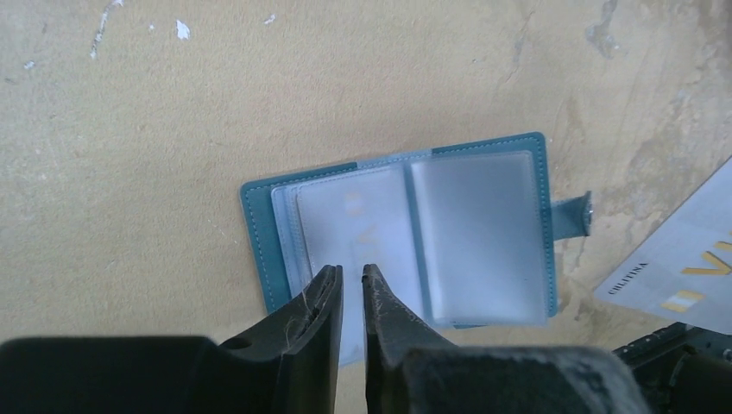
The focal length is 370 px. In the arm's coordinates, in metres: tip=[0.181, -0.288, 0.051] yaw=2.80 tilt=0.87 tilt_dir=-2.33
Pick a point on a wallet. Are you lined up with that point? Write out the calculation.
Wallet: pixel (440, 213)
Where the gripper would land, going straight down: (322, 257)
Gap right in the image ≈ 0.062 m
Gap up in the image ≈ 0.021 m
Image right, in the arm's axes = (cos(yaw), sin(yaw)) = (cos(2.80), sin(2.80)) = (-0.942, 0.335)
Image up, in the arm's axes = (-sin(yaw), cos(yaw)) = (-0.335, -0.942)
Move = gap right × image right + gap up × image up = 0.062 × (-0.942, 0.335) + 0.021 × (-0.335, -0.942) = (-0.065, 0.001) m
New position = tip + move = (0.181, -0.288) + (-0.065, 0.001) = (0.116, -0.287) m
Distance to move = √((-0.065)² + 0.001²) = 0.065 m
Lined up (within 0.02 m)? 0.065 ≥ 0.02, so no
